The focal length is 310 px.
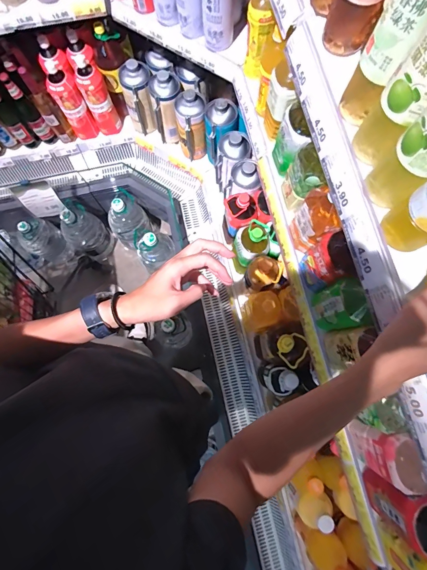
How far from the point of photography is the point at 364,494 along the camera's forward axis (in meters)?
0.619

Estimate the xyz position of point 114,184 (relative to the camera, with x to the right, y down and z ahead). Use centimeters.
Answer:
(-42.2, -43.1, 132.2)

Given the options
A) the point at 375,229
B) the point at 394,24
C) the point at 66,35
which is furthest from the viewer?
the point at 66,35

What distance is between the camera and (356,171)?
0.415 m

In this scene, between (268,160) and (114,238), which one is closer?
(268,160)

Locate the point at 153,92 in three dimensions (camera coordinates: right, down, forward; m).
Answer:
(-0.203, -0.653, 1.048)

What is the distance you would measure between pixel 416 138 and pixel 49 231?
1.484 metres

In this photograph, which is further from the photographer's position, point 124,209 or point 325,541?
point 124,209

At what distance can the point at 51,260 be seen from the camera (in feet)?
5.189

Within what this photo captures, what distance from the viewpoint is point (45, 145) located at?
126.5 cm

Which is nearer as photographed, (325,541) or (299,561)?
(325,541)

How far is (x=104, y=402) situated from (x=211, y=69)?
93.7cm

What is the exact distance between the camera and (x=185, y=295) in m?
0.396

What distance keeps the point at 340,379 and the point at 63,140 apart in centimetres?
135.8

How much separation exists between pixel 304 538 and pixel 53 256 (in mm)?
1543

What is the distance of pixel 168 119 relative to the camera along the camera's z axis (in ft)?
3.765

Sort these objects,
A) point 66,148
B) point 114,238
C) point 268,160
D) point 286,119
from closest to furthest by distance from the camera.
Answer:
1. point 286,119
2. point 268,160
3. point 66,148
4. point 114,238

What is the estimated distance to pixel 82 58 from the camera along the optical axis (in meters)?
1.058

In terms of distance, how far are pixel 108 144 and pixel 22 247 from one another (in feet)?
2.068

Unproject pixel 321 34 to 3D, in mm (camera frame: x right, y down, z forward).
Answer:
(161, -375, 462)

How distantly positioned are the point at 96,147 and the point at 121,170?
129 mm

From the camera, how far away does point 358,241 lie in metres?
0.415

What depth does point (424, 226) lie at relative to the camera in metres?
0.326
